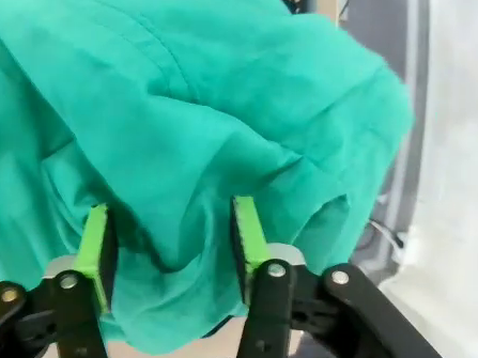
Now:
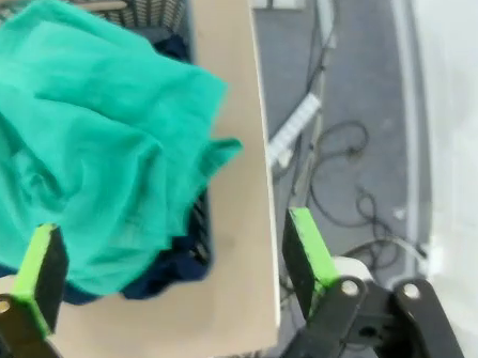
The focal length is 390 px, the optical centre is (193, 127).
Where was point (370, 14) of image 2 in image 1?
out of view
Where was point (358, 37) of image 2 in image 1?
[369, 15]
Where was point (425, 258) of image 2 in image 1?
[401, 246]
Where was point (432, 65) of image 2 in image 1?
[439, 58]
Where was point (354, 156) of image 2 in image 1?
hidden
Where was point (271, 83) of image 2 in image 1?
hidden
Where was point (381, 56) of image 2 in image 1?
[388, 38]
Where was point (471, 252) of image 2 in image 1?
[449, 253]
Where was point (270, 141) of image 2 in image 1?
hidden
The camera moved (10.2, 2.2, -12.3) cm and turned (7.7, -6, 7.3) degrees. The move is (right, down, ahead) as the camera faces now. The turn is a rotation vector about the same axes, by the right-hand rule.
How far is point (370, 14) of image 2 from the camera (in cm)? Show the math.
Same point in image 1: out of view, so can't triangulate
Depth by eye ≈ 147.4 cm
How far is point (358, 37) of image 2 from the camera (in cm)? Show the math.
Same point in image 1: (369, 15)
Lens distortion: too large to triangulate
Depth by eye ≈ 146.3 cm
